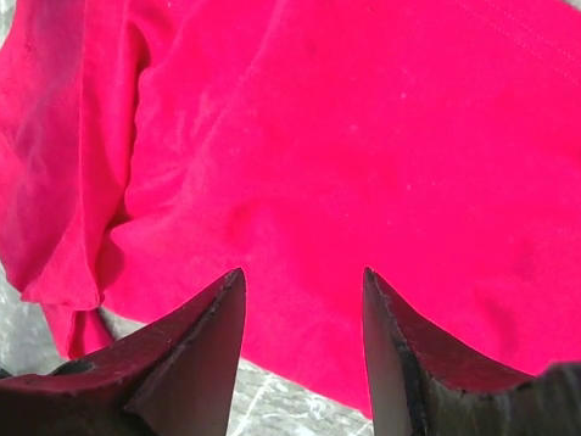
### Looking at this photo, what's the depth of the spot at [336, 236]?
27.5 cm

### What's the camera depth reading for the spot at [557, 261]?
21.3 cm

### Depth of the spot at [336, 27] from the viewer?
22.8 cm

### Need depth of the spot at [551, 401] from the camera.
3.3 cm

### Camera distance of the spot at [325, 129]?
25.4 cm

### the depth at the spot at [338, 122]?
25.1 cm

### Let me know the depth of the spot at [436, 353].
8.2 cm

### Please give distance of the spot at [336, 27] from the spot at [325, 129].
5.1 cm

